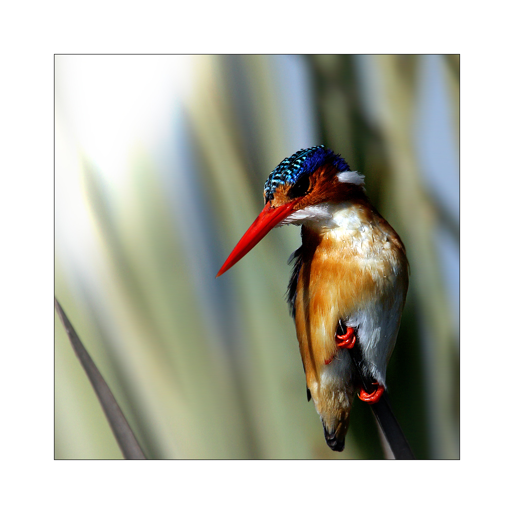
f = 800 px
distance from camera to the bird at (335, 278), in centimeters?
25.2 cm.
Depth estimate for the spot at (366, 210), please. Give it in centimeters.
25.5 cm.
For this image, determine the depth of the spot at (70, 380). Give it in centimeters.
27.3 cm.
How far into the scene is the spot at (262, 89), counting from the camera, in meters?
0.268 m.
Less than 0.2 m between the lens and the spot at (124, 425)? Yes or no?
No.
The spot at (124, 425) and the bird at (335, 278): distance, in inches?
3.5 in.
